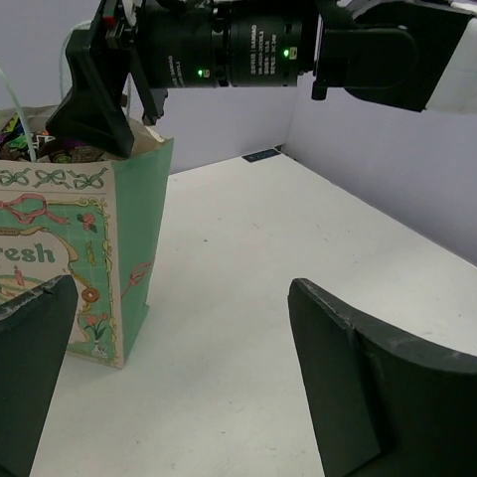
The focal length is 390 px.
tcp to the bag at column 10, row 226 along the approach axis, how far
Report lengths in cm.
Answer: 16.3 cm.
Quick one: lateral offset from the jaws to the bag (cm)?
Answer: Left by 17.1 cm.
